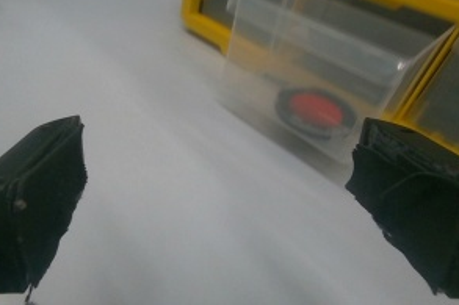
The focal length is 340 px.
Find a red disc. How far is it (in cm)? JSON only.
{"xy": [315, 108], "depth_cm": 22.7}
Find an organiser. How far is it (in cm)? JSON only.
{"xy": [326, 50], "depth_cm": 19.5}
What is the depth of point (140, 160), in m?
0.235
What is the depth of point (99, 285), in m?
0.165
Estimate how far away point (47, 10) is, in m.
0.409
